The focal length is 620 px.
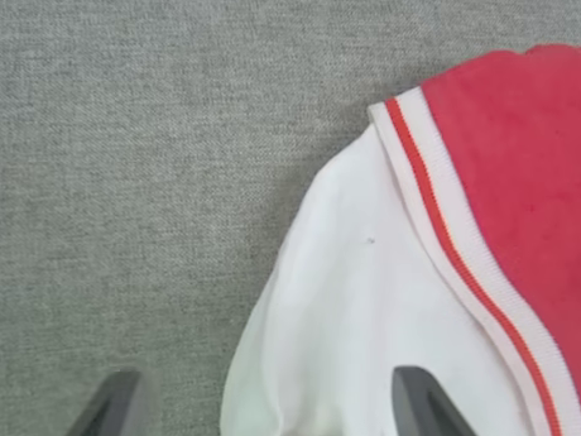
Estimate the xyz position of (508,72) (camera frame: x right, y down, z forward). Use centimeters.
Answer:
(6.1, -4.0, 17.9)

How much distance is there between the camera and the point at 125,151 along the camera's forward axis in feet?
0.58

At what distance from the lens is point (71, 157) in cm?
17.3

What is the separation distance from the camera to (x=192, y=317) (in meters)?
0.16

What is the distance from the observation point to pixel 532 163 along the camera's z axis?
0.18m

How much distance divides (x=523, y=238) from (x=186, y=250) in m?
0.09

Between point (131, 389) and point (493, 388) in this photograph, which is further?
point (493, 388)

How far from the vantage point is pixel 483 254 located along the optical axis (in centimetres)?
16.6

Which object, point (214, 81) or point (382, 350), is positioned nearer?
point (382, 350)

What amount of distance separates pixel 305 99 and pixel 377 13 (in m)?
0.04

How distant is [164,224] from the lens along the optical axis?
17.1cm

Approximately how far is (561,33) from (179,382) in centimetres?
17.7

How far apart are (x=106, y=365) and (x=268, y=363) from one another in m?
0.04

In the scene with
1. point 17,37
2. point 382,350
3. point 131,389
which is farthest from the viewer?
point 17,37

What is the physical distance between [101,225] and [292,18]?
9.2 cm

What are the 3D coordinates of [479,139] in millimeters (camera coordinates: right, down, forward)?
(51, -21, 174)

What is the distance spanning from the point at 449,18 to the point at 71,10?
4.81 inches

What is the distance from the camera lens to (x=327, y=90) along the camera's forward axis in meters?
0.20

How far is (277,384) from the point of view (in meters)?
0.14

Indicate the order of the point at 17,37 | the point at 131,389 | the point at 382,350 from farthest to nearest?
the point at 17,37 → the point at 382,350 → the point at 131,389

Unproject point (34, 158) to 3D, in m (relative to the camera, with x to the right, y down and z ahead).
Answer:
(-0.070, -0.016, 0.171)

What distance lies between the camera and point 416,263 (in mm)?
162

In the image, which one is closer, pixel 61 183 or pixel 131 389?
pixel 131 389
